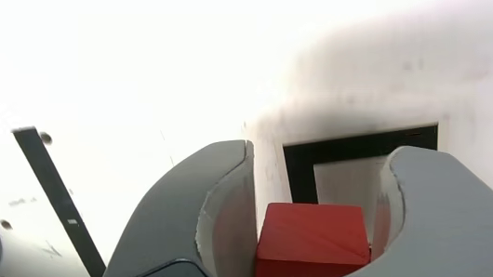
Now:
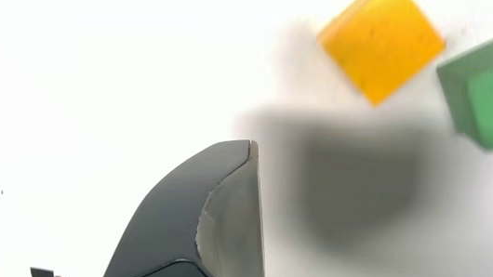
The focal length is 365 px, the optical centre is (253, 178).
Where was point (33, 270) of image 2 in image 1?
[15, 133]
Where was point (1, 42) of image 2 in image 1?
out of view
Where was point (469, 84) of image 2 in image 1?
out of view
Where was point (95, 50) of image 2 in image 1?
out of view
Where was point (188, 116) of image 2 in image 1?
out of view
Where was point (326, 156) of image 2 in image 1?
out of view
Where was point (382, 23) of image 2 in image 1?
out of view
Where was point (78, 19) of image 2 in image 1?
out of view
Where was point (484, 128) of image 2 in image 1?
out of view
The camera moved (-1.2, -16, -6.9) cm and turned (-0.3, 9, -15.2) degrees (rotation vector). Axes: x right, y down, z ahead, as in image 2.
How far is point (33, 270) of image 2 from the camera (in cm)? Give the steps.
In image 1: (15, 133)
Lens distortion: small
Without the rotation = (15, 133) rotated by (0.3, -9, 15.2) degrees = (-52, 49)
Parallax in y = 49 - 270 = -221 px
Pixels from centre = 49 - 178 = -129 px
Depth = (focal length * move down - pixels from centre * move ahead) / parallax = (365 * (-16) - (-129) * (-6.9)) / (-221) = (-5840 - 890.1) / (-221) = -6730.1 / (-221) = 30.5 cm
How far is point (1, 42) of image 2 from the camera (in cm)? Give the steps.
In image 1: out of view, so can't triangulate
Depth ≈ 21.8 cm
